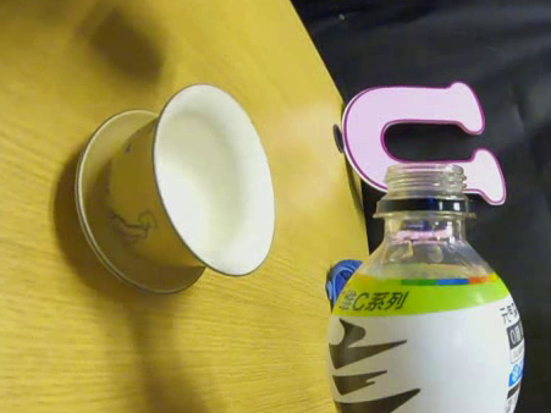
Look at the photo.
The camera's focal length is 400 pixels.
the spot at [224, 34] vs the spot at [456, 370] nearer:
spot at [456, 370]
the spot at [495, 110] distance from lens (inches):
28.8
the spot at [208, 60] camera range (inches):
12.7
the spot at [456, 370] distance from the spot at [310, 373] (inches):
13.4
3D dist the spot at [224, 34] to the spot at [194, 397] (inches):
13.7
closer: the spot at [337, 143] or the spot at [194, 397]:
spot at [194, 397]
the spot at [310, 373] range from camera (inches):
15.1
